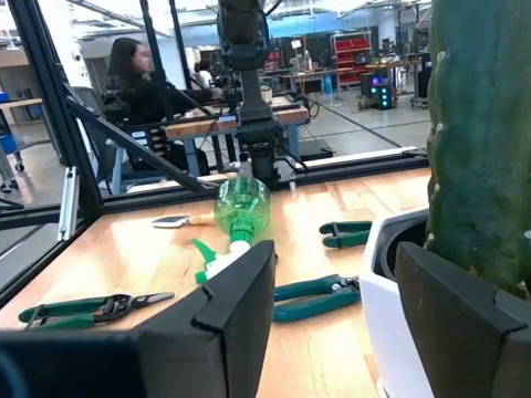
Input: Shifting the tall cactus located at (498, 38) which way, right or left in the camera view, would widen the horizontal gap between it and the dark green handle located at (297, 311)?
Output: right
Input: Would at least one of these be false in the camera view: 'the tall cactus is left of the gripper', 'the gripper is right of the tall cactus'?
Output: yes
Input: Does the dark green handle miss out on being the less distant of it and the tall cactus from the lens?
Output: yes
